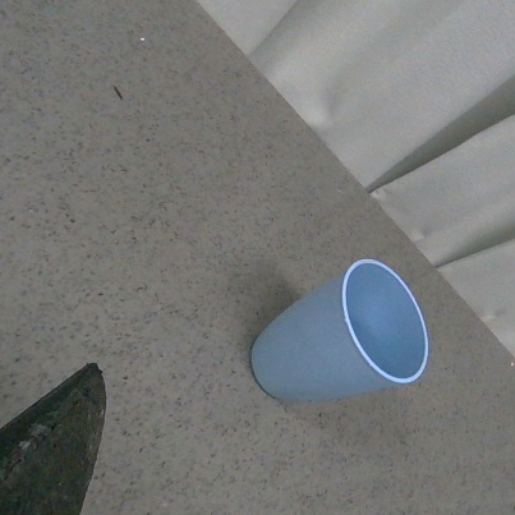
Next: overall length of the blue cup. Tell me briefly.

My estimate is 11.6 cm.

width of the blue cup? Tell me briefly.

Somewhere near 6.9 cm.

